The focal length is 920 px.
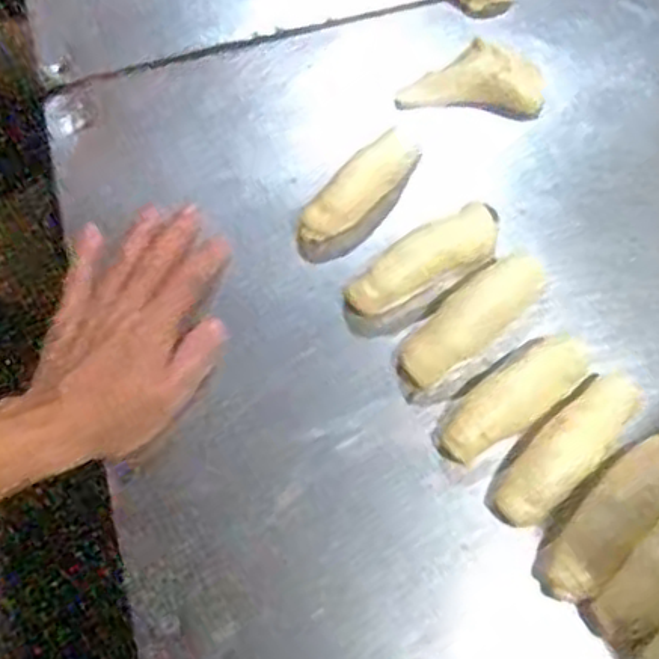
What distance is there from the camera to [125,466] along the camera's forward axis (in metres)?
0.522

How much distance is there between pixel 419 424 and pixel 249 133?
0.229m

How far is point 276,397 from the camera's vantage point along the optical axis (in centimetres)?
54.6

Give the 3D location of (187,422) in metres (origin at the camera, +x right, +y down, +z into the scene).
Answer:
(-0.082, 0.054, 0.537)

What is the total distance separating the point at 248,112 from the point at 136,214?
10.8cm

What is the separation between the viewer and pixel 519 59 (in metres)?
0.616

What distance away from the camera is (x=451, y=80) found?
62.2 centimetres

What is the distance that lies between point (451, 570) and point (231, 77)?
362 millimetres

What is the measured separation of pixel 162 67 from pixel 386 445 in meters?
0.317

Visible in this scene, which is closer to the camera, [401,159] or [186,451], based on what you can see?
[186,451]

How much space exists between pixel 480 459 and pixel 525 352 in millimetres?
67

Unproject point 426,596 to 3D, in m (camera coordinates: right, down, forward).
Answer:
(0.052, 0.144, 0.509)

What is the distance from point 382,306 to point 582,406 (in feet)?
0.428

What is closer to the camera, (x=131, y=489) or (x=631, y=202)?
(x=131, y=489)

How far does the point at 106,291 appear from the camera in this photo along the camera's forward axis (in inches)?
21.65

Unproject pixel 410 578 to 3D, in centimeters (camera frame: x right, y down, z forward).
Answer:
(4.5, 13.6, 51.4)

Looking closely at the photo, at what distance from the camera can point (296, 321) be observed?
564mm

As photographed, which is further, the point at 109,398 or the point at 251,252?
the point at 251,252

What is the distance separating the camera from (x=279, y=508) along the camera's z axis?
52.9 cm

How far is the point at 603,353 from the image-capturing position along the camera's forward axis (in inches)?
21.57

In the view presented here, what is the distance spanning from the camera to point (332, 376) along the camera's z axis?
1.814 ft
